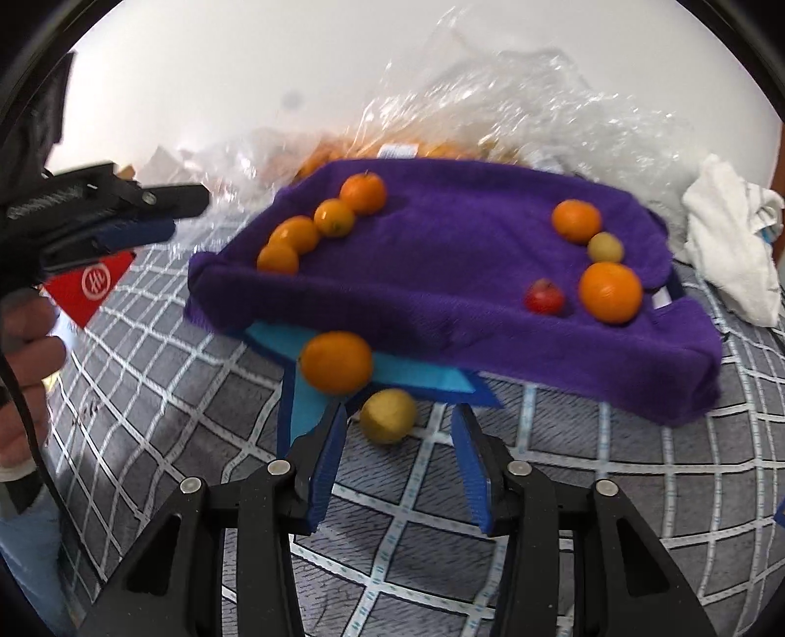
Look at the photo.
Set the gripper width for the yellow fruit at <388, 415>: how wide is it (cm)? About 2.7cm.
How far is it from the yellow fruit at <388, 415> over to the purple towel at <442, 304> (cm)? About 5.4cm, straight-line.
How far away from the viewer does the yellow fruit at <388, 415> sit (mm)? Roughly 122mm.
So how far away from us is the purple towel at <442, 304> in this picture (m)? About 0.134m.
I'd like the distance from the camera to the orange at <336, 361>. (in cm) Close to 13.6cm.
